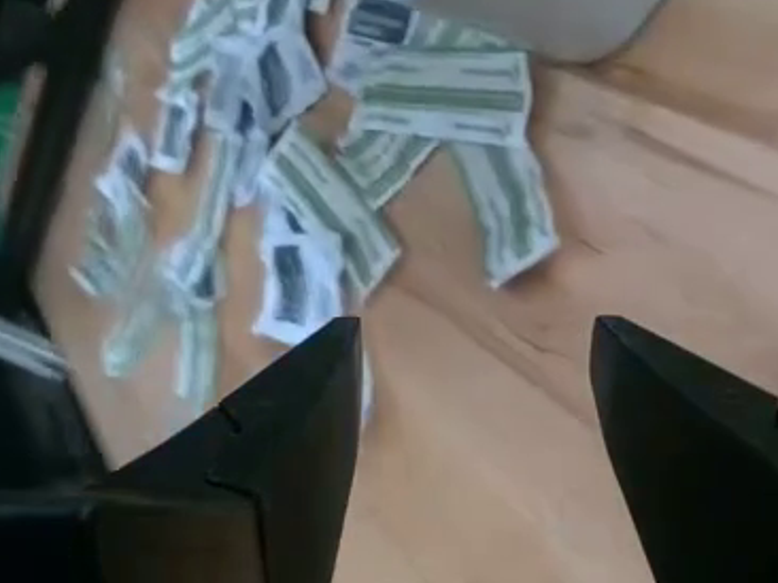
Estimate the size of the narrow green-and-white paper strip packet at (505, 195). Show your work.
Physical size ≈ 4.4 cm
Endpoints: (491, 147), (527, 266)
Size in pixels = sqrt((527 - 491)^2 + (266 - 147)^2) = 124 px
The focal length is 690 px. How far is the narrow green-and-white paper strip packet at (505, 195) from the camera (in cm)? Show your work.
Depth = focal length * physical size / size in pixels = 690 * 4.4 / 124 = 24.5 cm
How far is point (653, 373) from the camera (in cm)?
8.3
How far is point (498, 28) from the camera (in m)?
0.19
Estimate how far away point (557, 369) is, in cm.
21.4
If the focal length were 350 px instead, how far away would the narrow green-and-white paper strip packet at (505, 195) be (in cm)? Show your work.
Depth = focal length * physical size / size in pixels = 350 * 4.4 / 124 = 12.4 cm
